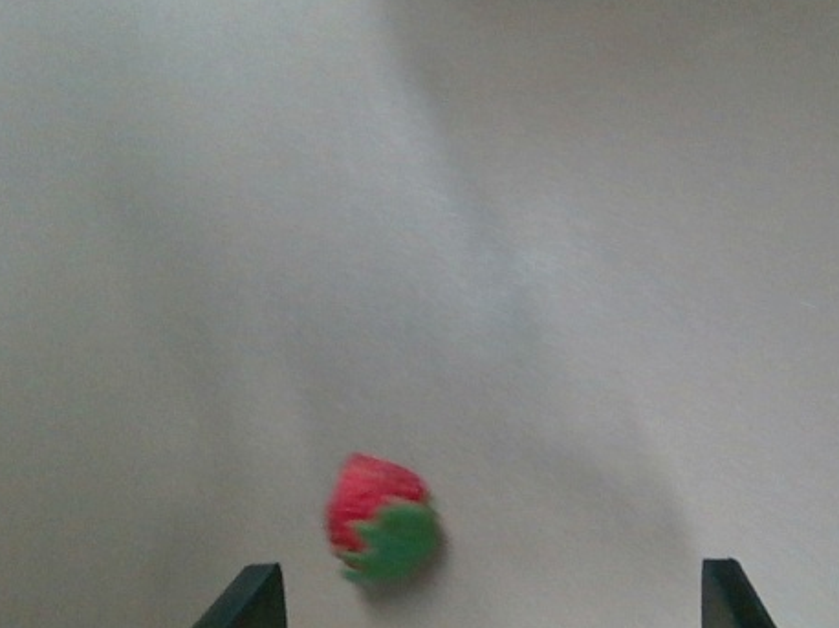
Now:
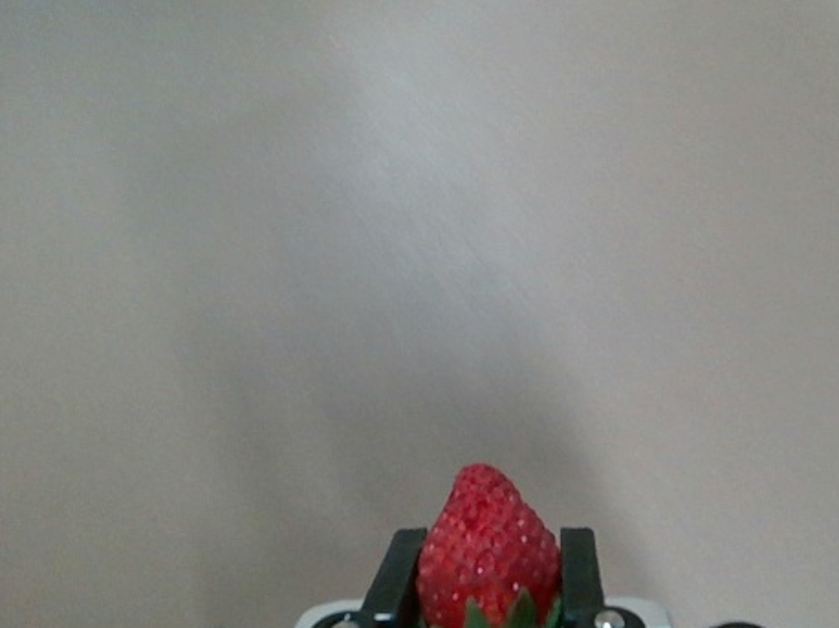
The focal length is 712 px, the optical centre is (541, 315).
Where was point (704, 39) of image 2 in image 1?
out of view
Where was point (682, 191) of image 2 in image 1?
out of view
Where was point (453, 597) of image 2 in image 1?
moved
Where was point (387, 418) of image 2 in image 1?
out of view
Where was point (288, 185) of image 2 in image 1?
out of view
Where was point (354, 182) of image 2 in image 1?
out of view
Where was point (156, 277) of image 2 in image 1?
out of view
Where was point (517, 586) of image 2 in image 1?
moved
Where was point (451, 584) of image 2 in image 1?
moved
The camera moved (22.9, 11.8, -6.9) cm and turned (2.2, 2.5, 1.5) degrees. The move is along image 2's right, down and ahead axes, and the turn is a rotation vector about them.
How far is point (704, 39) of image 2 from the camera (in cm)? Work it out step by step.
In image 1: out of view, so can't triangulate
Depth ≈ 28.4 cm
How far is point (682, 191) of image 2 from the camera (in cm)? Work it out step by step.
In image 1: out of view, so can't triangulate
Depth ≈ 26.0 cm
